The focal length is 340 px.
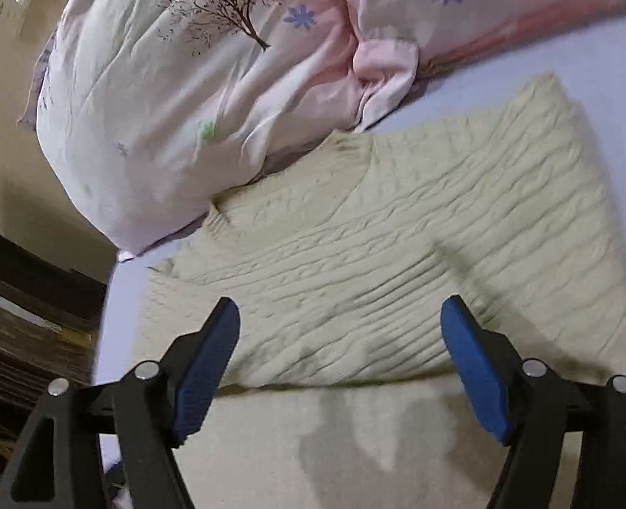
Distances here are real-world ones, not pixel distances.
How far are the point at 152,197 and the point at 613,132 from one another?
38.1 centimetres

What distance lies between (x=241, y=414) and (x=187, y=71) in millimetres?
256

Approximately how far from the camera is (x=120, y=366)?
1.233 feet

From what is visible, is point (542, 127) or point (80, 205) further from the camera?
point (80, 205)

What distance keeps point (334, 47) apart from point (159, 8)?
0.150 meters

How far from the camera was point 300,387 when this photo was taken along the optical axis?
182 mm

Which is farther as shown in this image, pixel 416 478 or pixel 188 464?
pixel 188 464

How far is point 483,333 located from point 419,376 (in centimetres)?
6.3

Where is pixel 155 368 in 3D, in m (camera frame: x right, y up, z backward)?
(-0.042, -0.030, -0.080)

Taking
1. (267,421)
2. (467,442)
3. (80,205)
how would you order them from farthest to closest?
(80,205), (267,421), (467,442)

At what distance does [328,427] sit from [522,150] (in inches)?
7.02

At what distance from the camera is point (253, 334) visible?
0.230m

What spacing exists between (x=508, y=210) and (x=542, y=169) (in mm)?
30

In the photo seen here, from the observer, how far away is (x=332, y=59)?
233 mm

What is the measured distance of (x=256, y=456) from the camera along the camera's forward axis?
0.177 meters

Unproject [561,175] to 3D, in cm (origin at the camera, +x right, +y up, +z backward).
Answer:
(12.0, 3.6, -13.1)

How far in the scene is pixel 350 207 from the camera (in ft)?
0.737

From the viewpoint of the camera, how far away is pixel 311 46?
22.8cm

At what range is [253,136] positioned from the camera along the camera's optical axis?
268mm

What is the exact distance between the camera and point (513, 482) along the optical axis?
1.71 inches

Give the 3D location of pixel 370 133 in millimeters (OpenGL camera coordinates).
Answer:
(42, 89, -239)

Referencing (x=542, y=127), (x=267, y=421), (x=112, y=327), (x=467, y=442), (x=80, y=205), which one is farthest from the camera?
(x=112, y=327)

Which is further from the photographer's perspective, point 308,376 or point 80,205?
point 80,205
